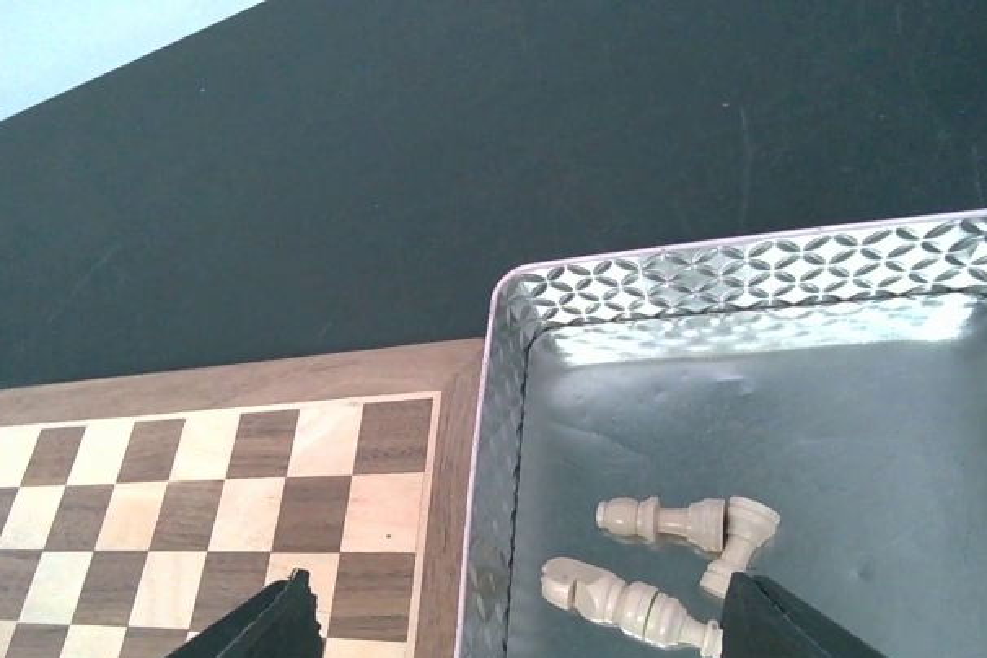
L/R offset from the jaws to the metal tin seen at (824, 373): 10.9 cm right
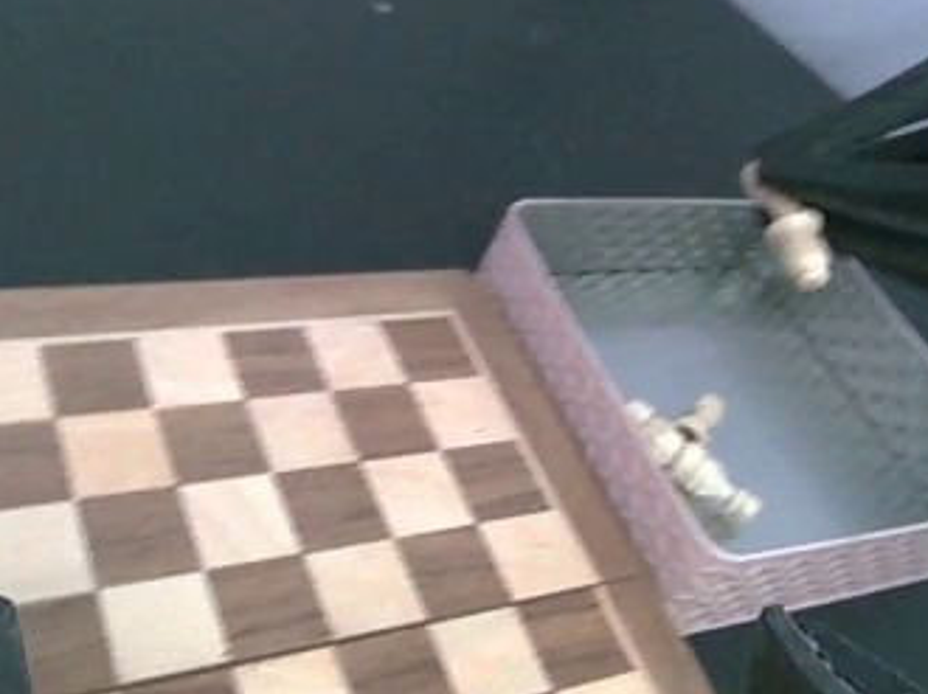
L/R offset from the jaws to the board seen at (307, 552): 2.6 cm left
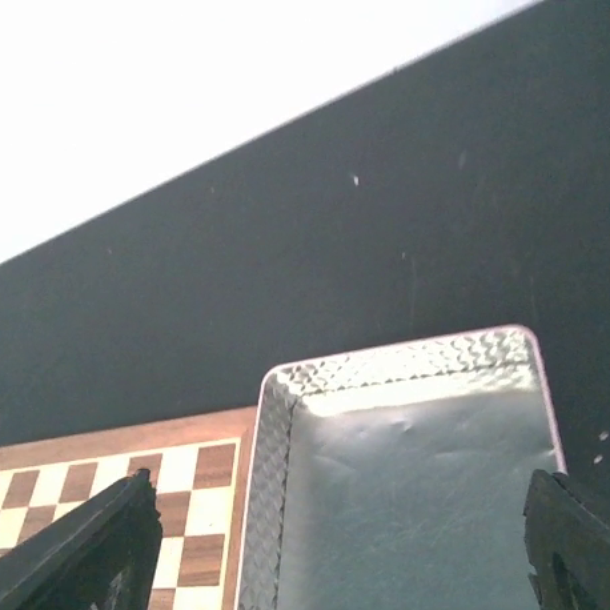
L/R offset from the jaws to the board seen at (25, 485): 24.6 cm left
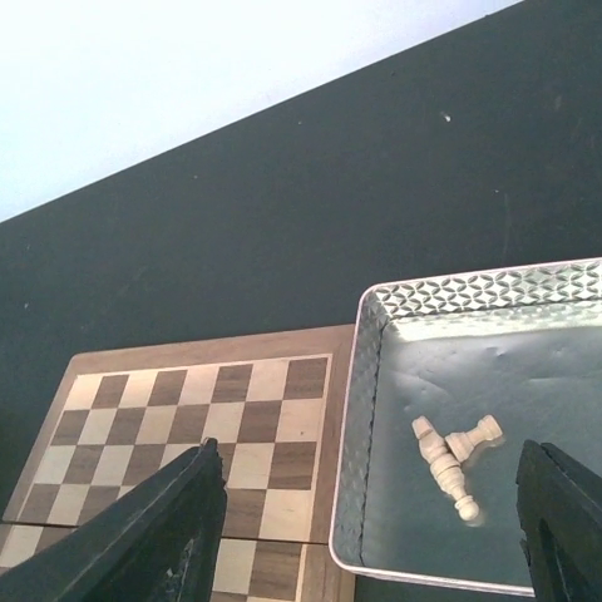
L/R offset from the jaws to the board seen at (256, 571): 6.2 cm left
